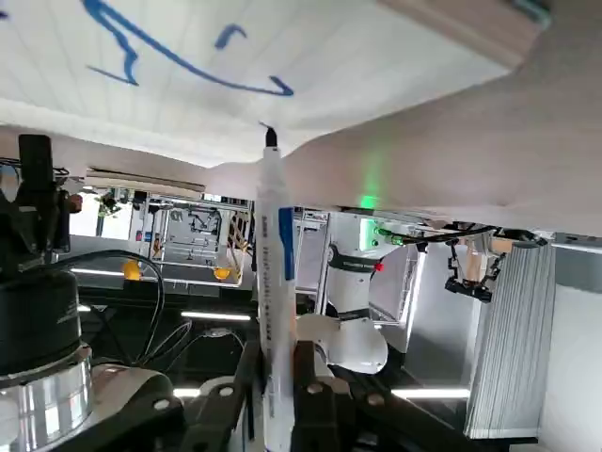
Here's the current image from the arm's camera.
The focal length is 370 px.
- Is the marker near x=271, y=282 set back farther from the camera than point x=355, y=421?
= yes
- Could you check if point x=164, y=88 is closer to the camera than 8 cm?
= no
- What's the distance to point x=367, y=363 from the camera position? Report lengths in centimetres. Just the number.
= 83.1
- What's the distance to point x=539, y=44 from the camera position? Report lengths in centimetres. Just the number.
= 7.2
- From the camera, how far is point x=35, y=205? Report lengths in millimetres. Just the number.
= 282
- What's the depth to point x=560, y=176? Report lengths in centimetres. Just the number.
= 19.0
